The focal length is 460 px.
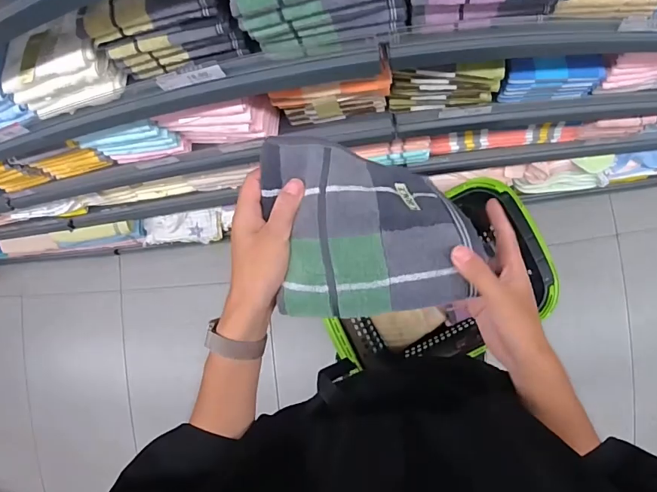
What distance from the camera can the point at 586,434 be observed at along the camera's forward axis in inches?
14.12

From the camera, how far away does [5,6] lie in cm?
37.9

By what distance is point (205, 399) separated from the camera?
0.410m

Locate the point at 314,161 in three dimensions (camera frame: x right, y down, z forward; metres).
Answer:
(-0.013, -0.076, 0.411)

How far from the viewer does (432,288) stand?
0.385 m

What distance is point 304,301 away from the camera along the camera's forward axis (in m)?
0.402

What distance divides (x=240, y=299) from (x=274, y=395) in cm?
116.5

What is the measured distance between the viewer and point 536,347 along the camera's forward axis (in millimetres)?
362

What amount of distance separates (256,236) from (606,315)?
54.85 inches

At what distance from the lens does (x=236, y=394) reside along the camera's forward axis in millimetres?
415

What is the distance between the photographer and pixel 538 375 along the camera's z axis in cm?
35.8

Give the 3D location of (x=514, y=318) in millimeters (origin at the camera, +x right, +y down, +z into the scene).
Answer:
(154, 62, 361)

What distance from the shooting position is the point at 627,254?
1344mm

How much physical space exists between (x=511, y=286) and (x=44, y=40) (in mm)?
689

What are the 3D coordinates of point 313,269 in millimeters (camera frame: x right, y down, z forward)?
(-13, 20, 396)

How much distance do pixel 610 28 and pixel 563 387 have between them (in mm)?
528

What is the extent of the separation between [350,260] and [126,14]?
39.0 cm
